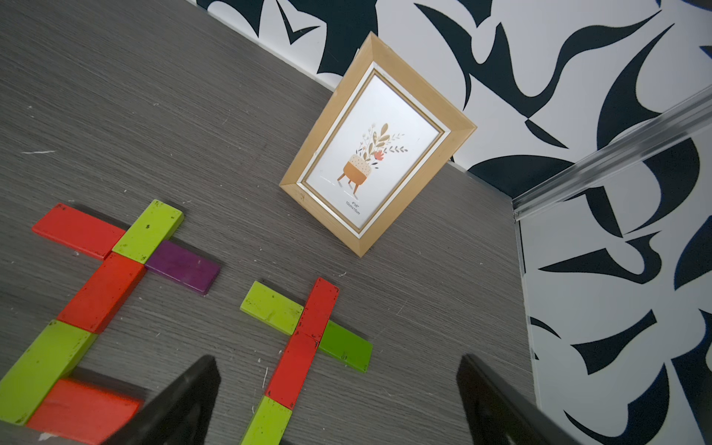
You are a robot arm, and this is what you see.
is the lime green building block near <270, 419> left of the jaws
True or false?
True
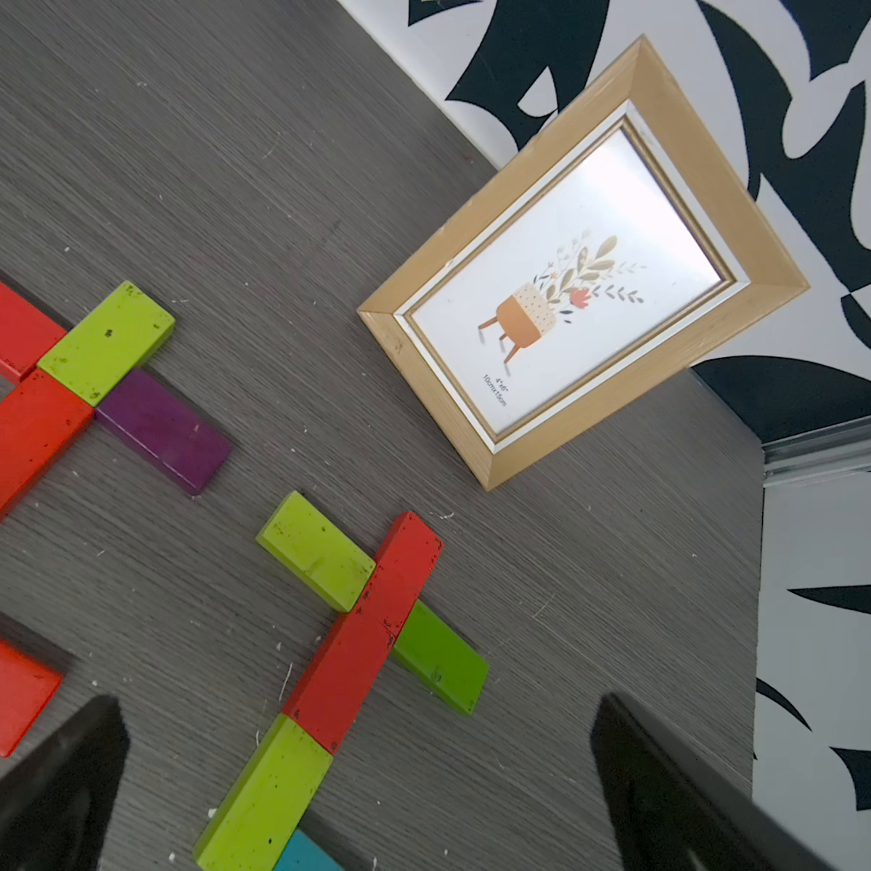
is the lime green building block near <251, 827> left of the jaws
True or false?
True
